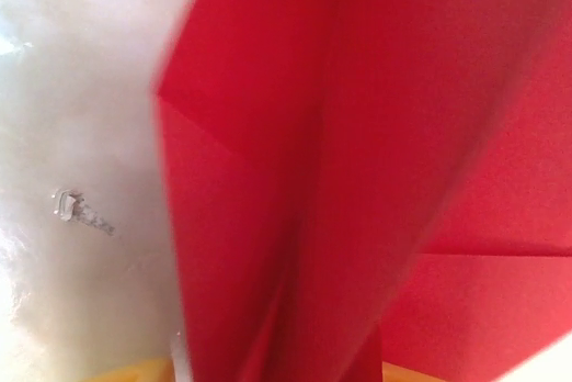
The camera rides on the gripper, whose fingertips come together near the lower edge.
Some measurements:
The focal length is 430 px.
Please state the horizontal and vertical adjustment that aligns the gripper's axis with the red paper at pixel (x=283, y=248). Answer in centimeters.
Right by 0.4 centimeters, up by 2.5 centimeters.
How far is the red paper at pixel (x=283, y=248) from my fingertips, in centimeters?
2.8 centimeters.
